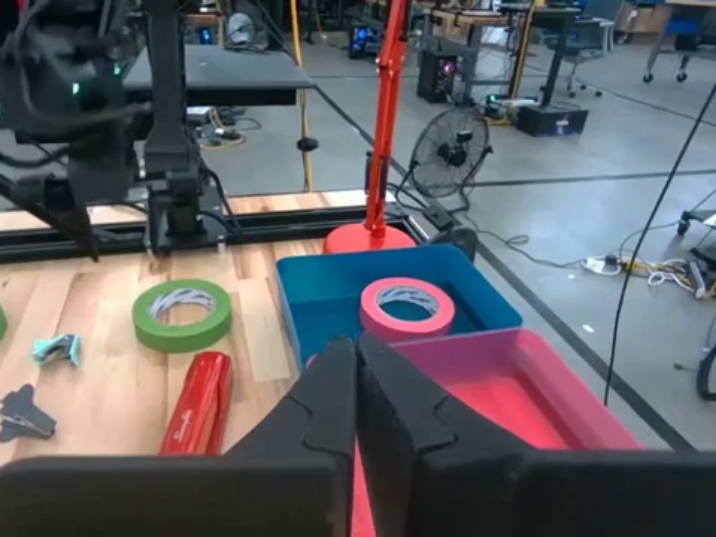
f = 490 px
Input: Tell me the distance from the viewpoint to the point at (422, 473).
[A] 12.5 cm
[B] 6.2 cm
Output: B
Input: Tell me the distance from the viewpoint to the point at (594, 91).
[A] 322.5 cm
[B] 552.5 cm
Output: B
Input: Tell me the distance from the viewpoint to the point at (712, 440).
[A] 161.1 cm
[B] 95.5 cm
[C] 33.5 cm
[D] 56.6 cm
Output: A
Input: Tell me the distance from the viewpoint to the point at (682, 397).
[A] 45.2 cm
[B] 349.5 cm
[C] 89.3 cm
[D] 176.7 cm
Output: D
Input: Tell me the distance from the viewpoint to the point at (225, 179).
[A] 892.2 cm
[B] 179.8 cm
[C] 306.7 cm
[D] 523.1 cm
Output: C
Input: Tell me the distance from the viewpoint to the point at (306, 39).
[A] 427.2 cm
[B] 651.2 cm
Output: B
